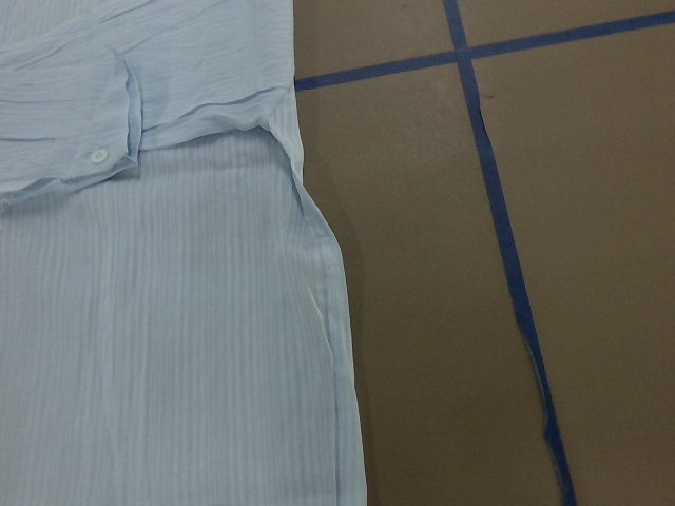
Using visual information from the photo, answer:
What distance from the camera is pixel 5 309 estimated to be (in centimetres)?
32.4

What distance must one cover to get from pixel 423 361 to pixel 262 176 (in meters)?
0.16

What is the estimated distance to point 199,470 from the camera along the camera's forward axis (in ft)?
0.93

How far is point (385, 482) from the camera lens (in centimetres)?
27.1

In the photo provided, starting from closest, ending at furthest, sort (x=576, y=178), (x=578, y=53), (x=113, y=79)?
(x=576, y=178), (x=578, y=53), (x=113, y=79)

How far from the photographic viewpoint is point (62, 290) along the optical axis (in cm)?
32.5

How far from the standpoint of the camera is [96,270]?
0.33 meters

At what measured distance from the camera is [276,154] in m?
0.34

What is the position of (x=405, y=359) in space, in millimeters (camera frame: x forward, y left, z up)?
(289, -40, -64)

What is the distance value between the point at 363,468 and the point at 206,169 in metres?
0.22

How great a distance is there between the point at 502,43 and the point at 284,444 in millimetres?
304

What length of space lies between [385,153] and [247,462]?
212 millimetres

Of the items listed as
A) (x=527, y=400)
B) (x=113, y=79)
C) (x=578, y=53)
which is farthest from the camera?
(x=113, y=79)

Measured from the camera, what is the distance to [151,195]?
338 millimetres

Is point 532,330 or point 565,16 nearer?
point 532,330

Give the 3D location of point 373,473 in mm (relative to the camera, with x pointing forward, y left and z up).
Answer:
(273, -20, -125)

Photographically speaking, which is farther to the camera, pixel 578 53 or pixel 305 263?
pixel 578 53

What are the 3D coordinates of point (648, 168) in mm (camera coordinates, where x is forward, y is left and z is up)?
(306, -194, 52)

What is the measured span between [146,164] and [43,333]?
131 mm

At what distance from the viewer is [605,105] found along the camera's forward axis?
32.2 centimetres

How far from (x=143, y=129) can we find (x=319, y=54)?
14.0 cm

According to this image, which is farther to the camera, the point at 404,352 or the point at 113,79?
the point at 113,79

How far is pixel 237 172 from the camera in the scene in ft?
1.10
